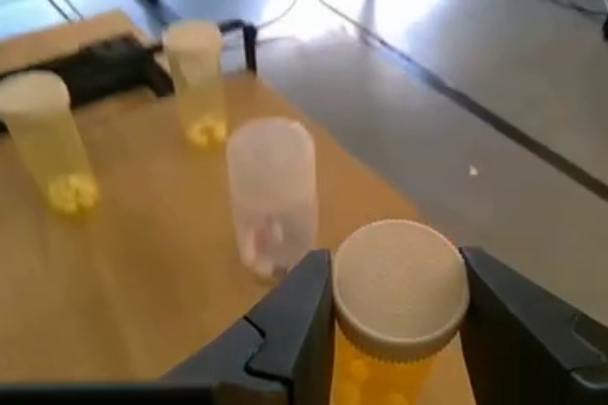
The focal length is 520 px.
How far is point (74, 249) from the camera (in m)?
0.23
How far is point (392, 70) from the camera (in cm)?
218.8
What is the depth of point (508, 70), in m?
2.24
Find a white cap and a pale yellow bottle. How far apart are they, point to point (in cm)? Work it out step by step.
White cap: at (397, 263), depth ~ 9.3 cm
Pale yellow bottle: at (194, 41), depth ~ 23.7 cm
Gap across the image ~ 11.1 cm
Depth gap = 23.7 - 9.3 = 14.4 cm
Straight-line distance = sqrt(gap across the image**2 + depth gap**2) = sqrt(11.1**2 + 14.4**2) = 18.2 cm
